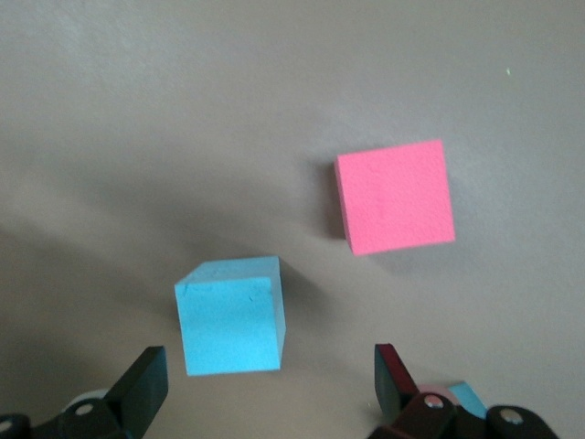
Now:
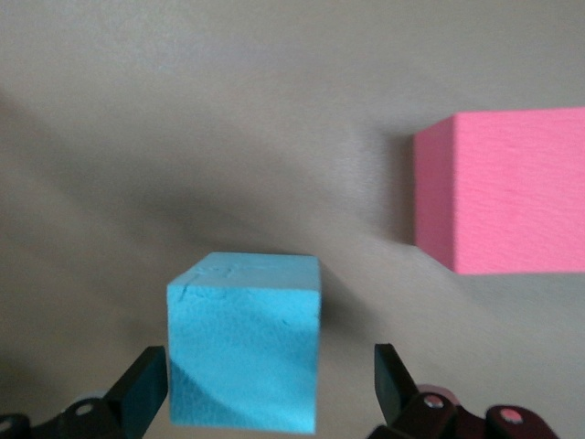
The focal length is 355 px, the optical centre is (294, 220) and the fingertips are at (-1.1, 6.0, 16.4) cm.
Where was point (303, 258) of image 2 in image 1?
[267, 258]
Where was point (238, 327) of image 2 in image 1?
[222, 307]
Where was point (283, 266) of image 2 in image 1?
[252, 265]
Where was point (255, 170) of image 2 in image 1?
[228, 197]
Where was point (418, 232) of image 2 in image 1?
[343, 230]
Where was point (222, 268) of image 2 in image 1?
[210, 271]
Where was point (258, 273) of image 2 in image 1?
[234, 271]
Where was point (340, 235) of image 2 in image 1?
[292, 238]
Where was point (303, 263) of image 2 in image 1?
[266, 261]
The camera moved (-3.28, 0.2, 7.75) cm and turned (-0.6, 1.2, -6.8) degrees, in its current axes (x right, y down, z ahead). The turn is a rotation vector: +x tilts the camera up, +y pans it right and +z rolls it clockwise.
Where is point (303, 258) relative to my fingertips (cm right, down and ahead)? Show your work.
Match in image 1: (267, 258)
Lens distortion: small
Corrected for the turn = (267, 258) rotated by (0.6, -1.2, 6.8) degrees = (255, 250)
Disparity in x = 255 - 303 = -48 px
Pixels from centre = 255 - 294 = -39 px
Depth = (focal length * move right - pixels from centre * move ahead) / disparity = (355 * (-3.28) - (-39) * 7.75) / (-48) = (-1164.4 - (-302.25)) / (-48) = -862.15 / (-48) = 18.0 cm
Right of the camera = (x - centre x) * depth / focal length = (303 - 294) * 18.0 / 355 = 0.5 cm
Down from the camera = (y - centre y) * depth / focal length = (258 - 220) * 18.0 / 355 = 1.9 cm
From the fingertips = (right, down, depth) - fingertips = (0.5, 1.9, 18.0) - (-1.1, 6.0, 16.4) = (1.6, -4.1, 1.6) cm
If I closed now, would that point be between the fingertips? no
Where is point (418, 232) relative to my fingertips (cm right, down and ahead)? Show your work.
Match in image 1: (343, 230)
Lens distortion: small
Corrected for the turn = (343, 230) rotated by (0.6, -1.2, 6.8) degrees = (334, 232)
Disparity in x = 334 - 418 = -84 px
Pixels from centre = 334 - 294 = 40 px
Depth = (focal length * move right - pixels from centre * move ahead) / disparity = (355 * (-3.28) - 40 * 7.75) / (-84) = (-1164.4 - 310) / (-84) = -1474.4 / (-84) = 17.6 cm
Right of the camera = (x - centre x) * depth / focal length = (418 - 294) * 17.6 / 355 = 6.1 cm
Down from the camera = (y - centre y) * depth / focal length = (232 - 220) * 17.6 / 355 = 0.6 cm
From the fingertips = (right, down, depth) - fingertips = (6.1, 0.6, 17.6) - (-1.1, 6.0, 16.4) = (7.2, -5.4, 1.2) cm
If I closed now, would that point be between the fingertips? no
